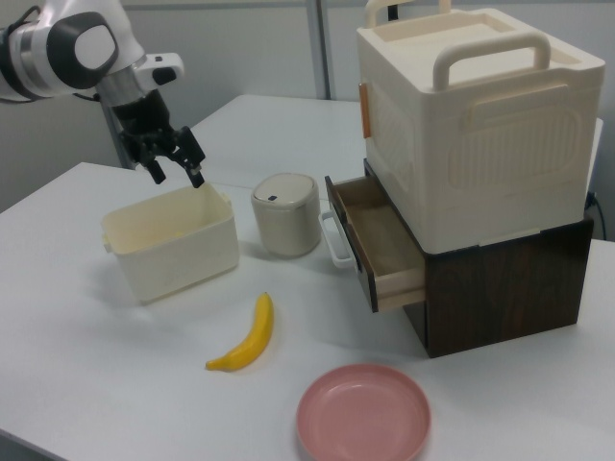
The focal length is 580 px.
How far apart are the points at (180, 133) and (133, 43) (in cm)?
14.1
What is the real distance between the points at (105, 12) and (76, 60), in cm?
10.0
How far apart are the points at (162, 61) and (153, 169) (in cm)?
20.3
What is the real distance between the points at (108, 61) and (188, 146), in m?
0.177
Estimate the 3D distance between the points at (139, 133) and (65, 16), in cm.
19.9
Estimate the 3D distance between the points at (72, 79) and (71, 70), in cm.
1.2
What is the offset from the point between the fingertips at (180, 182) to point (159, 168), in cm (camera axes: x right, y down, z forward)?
-4.0, -2.6, 1.6
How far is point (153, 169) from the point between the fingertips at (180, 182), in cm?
5.2
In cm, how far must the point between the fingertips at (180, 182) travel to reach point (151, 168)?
5.5
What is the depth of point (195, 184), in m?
0.944
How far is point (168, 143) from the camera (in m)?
0.906
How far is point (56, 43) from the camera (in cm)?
71.2
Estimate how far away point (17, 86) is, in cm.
75.8
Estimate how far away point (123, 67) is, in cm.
82.7
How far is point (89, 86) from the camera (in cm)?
76.3
